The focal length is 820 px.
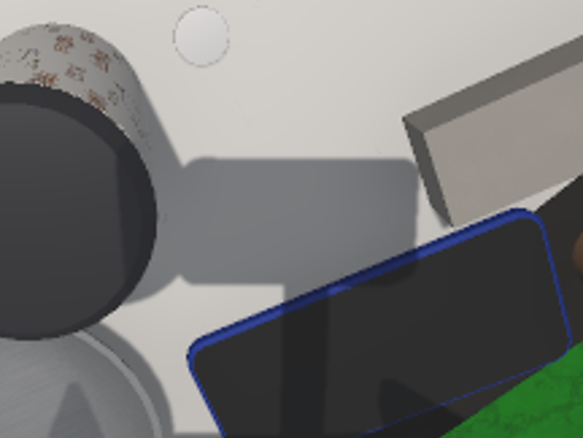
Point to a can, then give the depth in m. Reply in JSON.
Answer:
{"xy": [28, 187], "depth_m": 0.188}

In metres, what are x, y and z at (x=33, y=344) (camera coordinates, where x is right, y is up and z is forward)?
(-0.106, -0.051, 0.326)

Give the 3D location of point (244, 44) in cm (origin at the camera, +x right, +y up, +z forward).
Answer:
(-1.8, 6.2, 30.8)

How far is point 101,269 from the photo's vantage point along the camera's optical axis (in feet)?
0.648

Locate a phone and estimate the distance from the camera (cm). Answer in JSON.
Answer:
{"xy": [384, 342], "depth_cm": 35.1}

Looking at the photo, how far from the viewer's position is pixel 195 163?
0.319 metres

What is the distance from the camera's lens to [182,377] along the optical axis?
1.145ft

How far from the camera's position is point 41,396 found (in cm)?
33.5

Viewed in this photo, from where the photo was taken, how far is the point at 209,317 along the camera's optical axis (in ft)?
1.122

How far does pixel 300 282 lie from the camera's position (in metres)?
0.344

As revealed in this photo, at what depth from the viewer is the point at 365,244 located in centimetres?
34.4

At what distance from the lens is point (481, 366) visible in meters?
0.364
